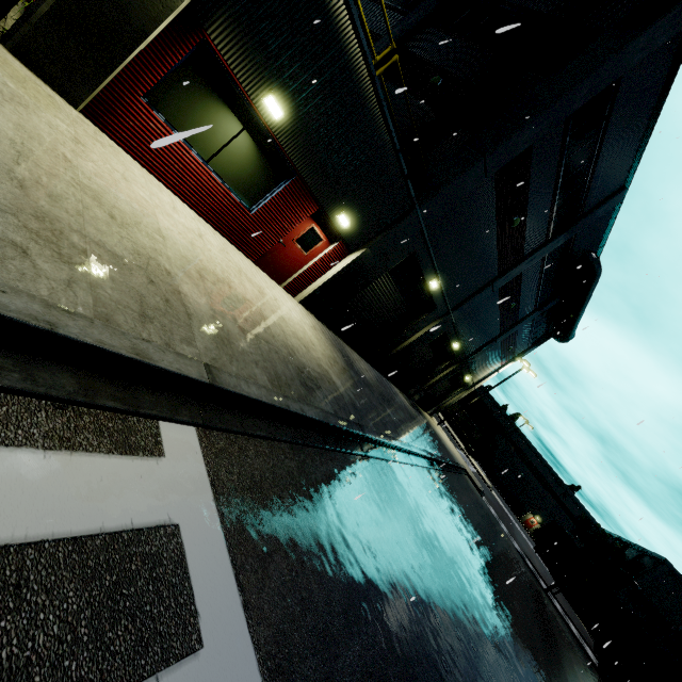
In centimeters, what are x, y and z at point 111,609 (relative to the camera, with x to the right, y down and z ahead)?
(-135, 158, 201)

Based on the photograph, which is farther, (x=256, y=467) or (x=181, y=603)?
(x=256, y=467)

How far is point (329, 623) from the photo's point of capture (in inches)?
137

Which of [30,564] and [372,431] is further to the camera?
[372,431]

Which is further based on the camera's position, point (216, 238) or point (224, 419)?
point (216, 238)

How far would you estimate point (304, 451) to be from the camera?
5.48 meters

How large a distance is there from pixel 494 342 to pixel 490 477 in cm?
5779

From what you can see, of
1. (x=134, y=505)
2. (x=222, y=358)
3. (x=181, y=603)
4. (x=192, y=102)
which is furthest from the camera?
(x=192, y=102)

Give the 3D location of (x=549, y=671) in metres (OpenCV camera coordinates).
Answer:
(6.20, 9.84, 10.14)

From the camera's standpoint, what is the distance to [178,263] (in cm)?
523

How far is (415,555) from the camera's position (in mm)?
6758

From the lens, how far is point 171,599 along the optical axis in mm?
2324

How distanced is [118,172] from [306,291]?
6589 mm

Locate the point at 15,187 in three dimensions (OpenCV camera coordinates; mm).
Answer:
(-3039, -1438, 3184)

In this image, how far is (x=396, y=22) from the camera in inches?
597

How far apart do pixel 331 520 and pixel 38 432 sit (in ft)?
12.3

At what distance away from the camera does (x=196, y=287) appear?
17.2ft

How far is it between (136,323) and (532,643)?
1439cm

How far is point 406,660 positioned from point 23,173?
6.97 m

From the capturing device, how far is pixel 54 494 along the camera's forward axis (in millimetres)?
2127

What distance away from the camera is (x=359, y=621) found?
3.93m

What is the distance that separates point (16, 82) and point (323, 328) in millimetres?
9365

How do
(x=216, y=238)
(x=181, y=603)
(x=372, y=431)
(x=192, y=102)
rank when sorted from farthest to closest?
(x=372, y=431), (x=216, y=238), (x=192, y=102), (x=181, y=603)
